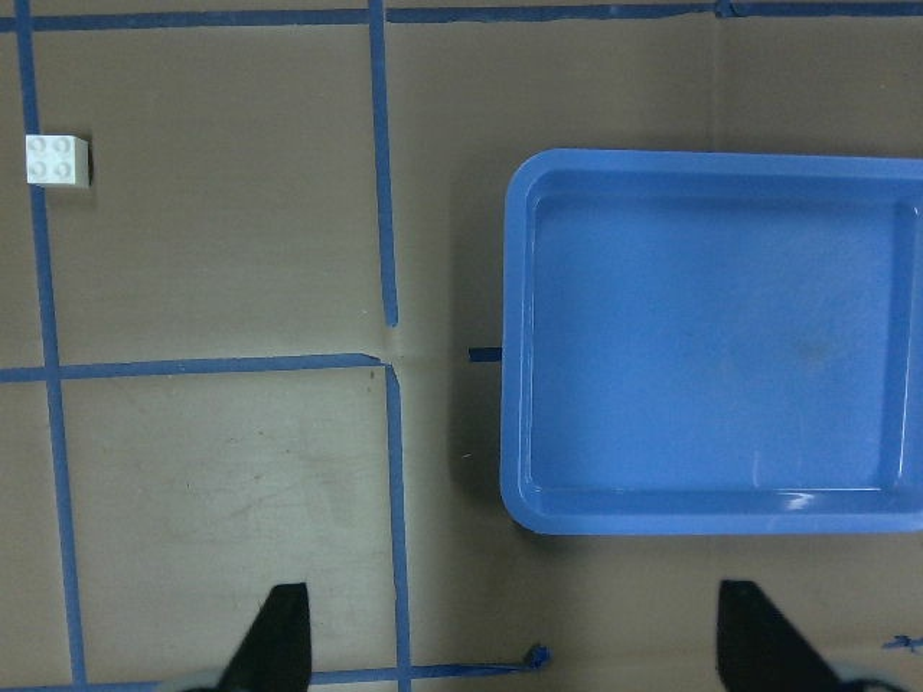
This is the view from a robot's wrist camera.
Would packing the block at [55, 157] away shrink the tally of items left of the gripper in the camera's view? -> Yes
Suppose a robot drags the block at [55, 157] a little to the left. Relative to the image, is that away from the centre or toward the centre? -> Away from the centre
Which side of the frame, right or left, holds the blue tray at [713, 325]? -> Right
